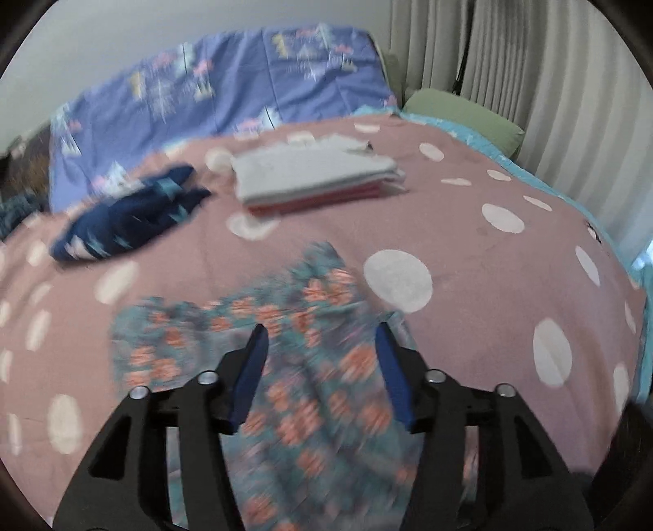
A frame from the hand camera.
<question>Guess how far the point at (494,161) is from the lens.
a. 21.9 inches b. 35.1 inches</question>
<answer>a. 21.9 inches</answer>
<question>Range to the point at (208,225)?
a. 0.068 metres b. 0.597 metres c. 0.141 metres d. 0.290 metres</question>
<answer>d. 0.290 metres</answer>
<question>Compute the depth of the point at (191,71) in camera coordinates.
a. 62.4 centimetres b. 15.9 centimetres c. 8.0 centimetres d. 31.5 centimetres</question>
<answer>a. 62.4 centimetres</answer>
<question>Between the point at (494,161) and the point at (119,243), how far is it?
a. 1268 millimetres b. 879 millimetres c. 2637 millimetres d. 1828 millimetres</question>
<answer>b. 879 millimetres</answer>
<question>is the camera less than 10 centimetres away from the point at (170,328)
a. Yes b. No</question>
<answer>b. No</answer>
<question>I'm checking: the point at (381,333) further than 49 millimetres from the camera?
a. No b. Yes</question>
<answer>b. Yes</answer>
